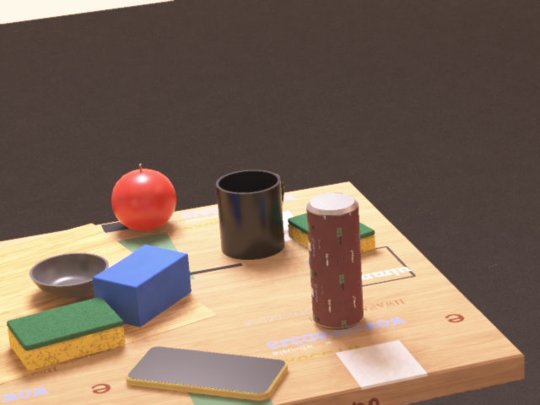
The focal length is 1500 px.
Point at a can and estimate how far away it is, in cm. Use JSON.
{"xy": [335, 261], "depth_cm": 151.0}
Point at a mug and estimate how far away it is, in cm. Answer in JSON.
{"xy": [251, 214], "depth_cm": 169.8}
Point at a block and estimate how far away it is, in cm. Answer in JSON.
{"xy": [144, 283], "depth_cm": 157.0}
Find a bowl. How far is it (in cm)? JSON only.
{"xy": [67, 273], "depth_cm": 169.6}
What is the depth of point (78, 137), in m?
4.709
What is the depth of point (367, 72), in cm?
514.4
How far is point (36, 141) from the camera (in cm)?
469.7
